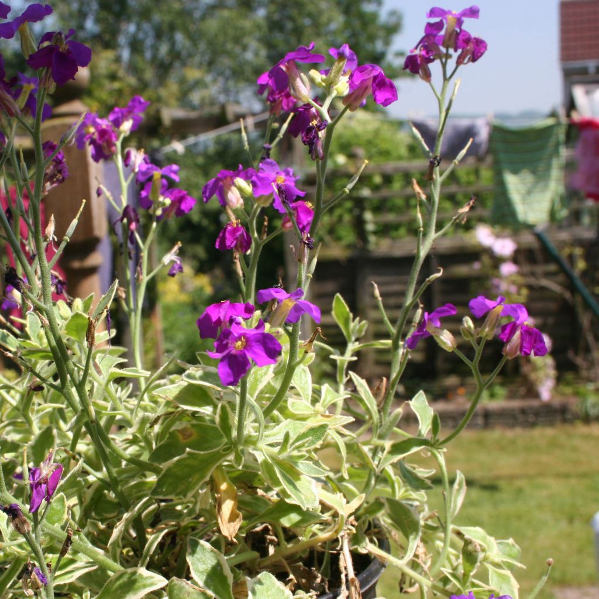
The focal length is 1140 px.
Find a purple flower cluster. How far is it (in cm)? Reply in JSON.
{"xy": [493, 312], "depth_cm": 35.1}
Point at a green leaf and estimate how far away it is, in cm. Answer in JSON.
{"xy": [188, 441], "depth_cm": 34.0}
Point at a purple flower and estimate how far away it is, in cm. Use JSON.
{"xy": [244, 351], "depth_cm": 29.7}
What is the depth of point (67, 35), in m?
0.312
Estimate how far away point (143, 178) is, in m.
0.399
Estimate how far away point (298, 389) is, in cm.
36.8
